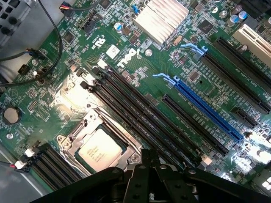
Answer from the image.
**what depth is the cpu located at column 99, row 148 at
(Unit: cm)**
18.9 centimeters

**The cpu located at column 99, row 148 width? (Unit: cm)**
4.1 centimeters

